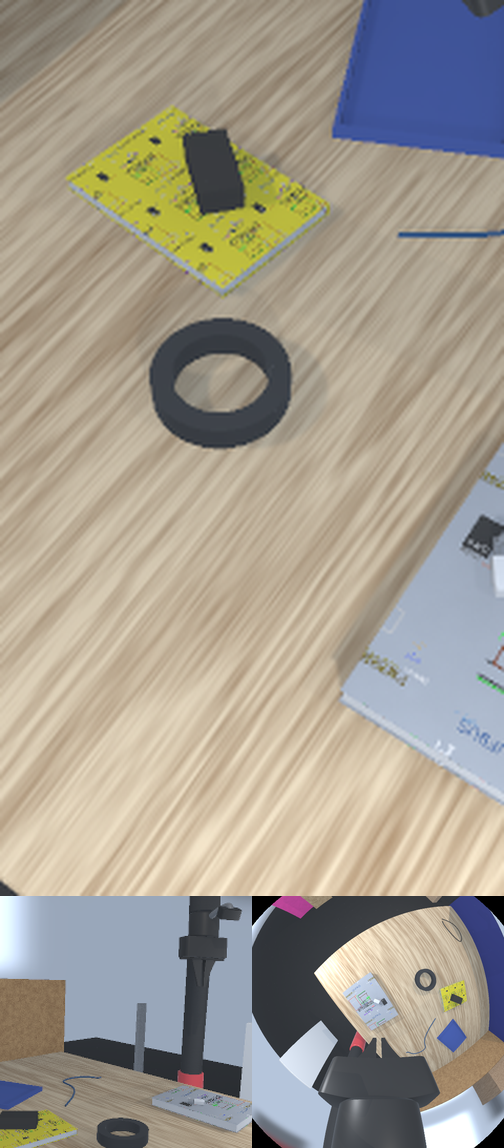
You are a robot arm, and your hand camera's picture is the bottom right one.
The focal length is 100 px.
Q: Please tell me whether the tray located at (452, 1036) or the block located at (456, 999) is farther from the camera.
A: tray
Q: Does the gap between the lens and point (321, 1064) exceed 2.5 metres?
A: no
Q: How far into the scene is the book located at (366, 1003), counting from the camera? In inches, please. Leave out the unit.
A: 18.1
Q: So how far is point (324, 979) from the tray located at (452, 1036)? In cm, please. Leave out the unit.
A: 86.6
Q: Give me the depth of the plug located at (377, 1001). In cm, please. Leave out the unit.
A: 44.3
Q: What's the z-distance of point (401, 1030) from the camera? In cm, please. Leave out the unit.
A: 53.6
